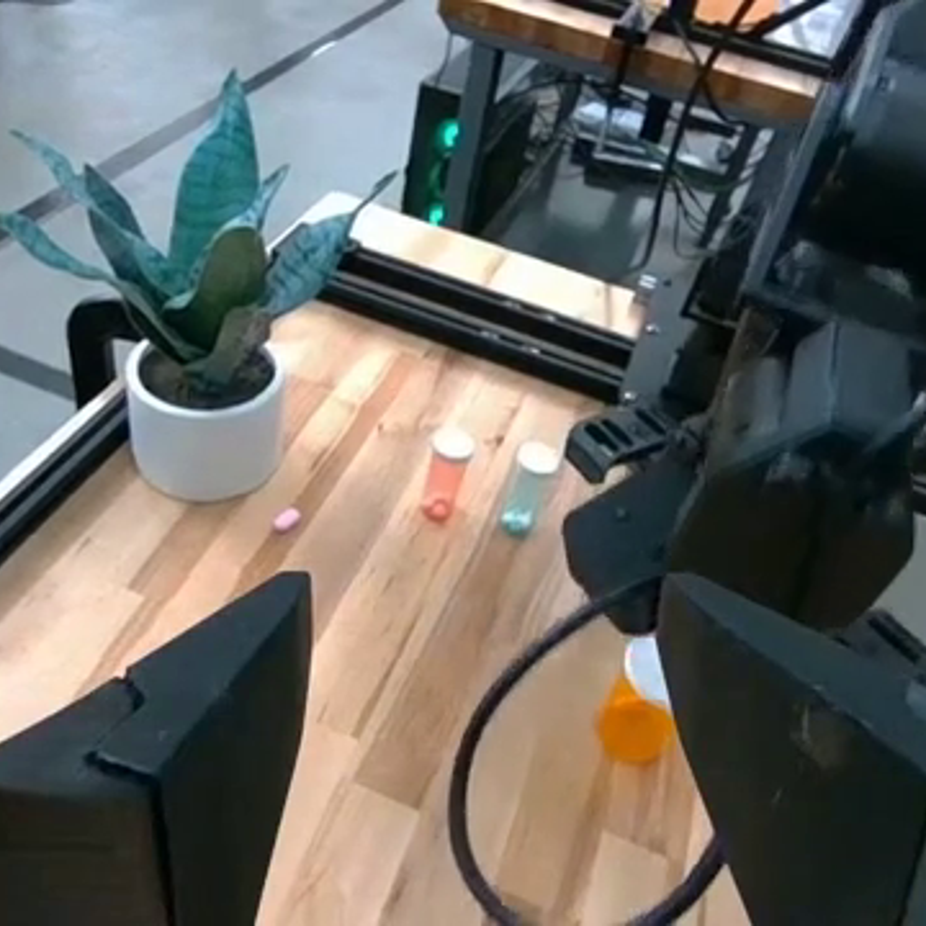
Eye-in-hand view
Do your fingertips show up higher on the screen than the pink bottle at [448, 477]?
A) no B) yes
A
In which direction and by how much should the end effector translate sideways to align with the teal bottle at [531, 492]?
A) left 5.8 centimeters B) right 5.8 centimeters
B
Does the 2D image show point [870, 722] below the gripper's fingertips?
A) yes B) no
A
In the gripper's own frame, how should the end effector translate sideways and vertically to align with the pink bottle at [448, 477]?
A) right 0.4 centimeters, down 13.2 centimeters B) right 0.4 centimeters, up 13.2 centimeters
A
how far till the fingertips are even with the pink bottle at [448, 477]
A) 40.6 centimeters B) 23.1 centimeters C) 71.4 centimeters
A
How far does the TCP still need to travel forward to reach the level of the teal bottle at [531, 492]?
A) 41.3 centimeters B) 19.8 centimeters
A
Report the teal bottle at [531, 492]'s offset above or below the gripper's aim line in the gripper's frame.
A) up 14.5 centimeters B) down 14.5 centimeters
B
